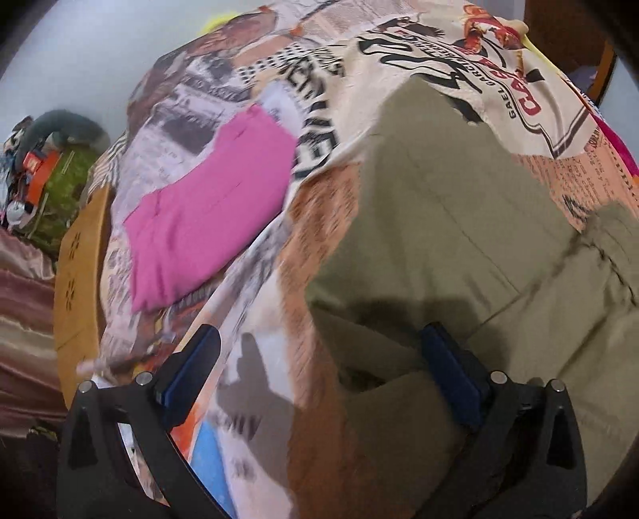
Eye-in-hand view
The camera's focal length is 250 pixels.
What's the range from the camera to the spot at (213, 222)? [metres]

0.219

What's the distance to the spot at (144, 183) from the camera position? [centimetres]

29.7

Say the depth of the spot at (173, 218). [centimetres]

23.9

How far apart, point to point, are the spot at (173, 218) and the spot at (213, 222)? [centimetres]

6.7

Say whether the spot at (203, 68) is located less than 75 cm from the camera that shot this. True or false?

true

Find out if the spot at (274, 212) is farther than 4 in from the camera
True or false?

true

